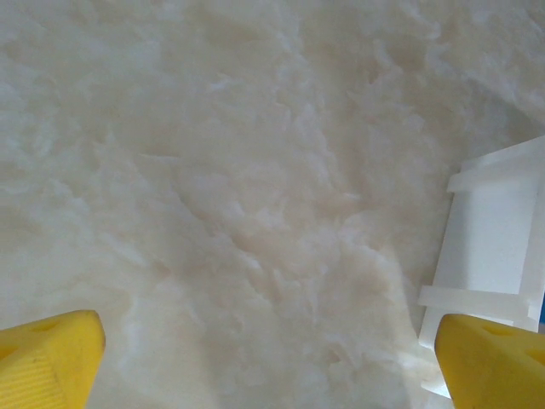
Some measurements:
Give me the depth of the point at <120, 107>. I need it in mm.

201 mm, roughly.

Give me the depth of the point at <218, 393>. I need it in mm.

192 mm, roughly.

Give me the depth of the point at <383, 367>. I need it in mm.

224 mm, roughly.

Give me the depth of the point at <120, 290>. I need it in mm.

185 mm, roughly.

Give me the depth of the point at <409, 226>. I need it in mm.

247 mm, roughly.

